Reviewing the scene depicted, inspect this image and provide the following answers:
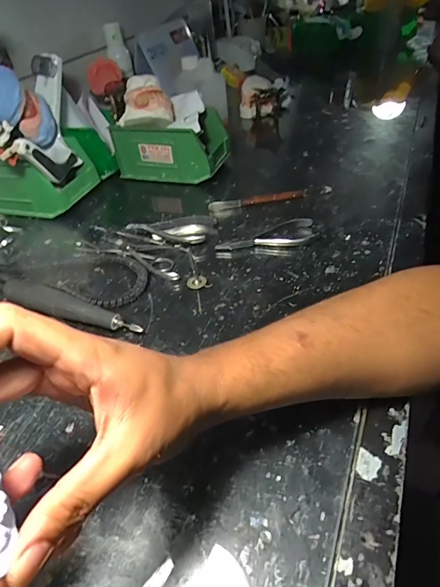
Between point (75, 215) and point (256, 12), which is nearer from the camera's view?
point (75, 215)

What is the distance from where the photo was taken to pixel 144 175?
657 millimetres

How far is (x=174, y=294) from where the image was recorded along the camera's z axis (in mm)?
431

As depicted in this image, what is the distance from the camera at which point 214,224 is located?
0.518m

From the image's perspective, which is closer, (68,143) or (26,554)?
(26,554)

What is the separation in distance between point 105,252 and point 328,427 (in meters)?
0.341

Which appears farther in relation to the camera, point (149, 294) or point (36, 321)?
point (149, 294)

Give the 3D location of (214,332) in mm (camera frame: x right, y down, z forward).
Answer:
(-6, 38, 384)

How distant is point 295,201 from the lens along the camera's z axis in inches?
21.71

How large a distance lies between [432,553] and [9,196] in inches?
29.04

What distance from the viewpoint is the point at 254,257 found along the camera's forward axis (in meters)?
0.467

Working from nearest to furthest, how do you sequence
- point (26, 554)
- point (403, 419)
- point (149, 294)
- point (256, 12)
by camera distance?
1. point (26, 554)
2. point (403, 419)
3. point (149, 294)
4. point (256, 12)

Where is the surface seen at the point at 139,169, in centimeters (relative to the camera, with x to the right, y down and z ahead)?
(-13.5, -20.7, 65.4)

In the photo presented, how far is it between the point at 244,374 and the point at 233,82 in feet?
3.306

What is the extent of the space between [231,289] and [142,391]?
0.803 ft

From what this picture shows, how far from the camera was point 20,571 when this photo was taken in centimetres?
14.8

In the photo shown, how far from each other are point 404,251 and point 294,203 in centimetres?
16.7

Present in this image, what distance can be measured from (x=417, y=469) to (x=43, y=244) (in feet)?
3.571

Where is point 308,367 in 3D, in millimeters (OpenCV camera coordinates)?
(57, 48, 252)

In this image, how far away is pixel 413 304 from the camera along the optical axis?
28.0 cm

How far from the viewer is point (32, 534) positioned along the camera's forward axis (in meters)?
0.155

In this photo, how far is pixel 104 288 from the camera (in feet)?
1.482

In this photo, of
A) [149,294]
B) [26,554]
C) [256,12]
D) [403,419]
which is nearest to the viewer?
[26,554]
